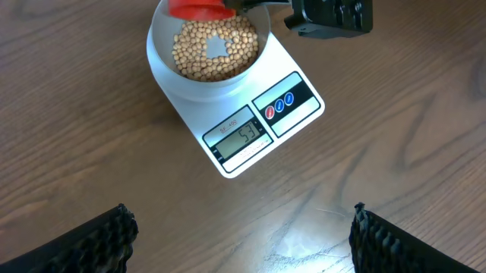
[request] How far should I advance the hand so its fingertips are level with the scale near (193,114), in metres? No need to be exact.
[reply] About 0.20 m.
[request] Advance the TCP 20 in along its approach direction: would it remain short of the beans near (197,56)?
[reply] No.
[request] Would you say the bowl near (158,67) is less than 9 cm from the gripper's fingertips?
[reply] No.
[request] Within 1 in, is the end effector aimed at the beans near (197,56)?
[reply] No.
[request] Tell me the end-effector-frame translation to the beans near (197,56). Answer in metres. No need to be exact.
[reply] Left by 0.05 m, up by 0.03 m, forward by 0.22 m.
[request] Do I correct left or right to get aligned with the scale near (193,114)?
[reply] Left.
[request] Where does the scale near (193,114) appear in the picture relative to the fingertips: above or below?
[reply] Above.
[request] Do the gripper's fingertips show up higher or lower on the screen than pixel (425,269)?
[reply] Higher.
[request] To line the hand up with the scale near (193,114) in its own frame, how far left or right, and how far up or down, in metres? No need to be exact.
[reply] Left by 0.06 m, down by 0.03 m.
